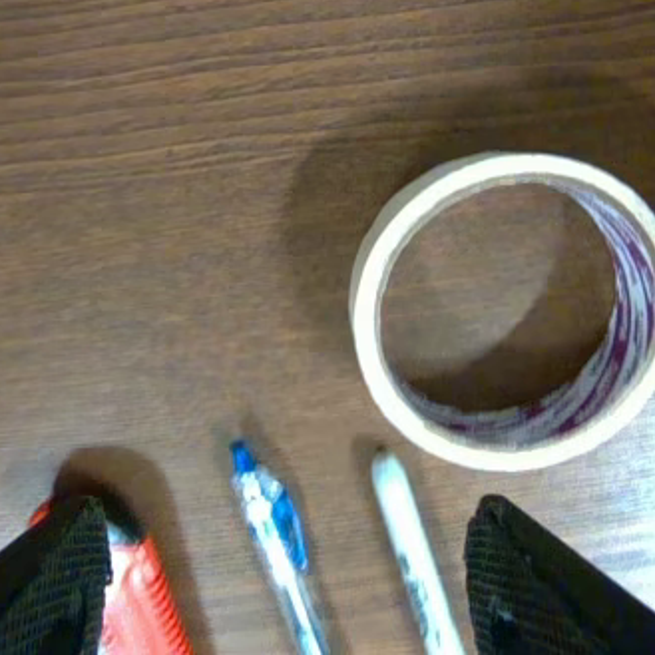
### After a horizontal flip of this frame, like a selfie preview, where would the white tape roll appear: right or left?
left

### From the viewpoint of someone looking out from the camera, is the white tape roll on their left or right?
right

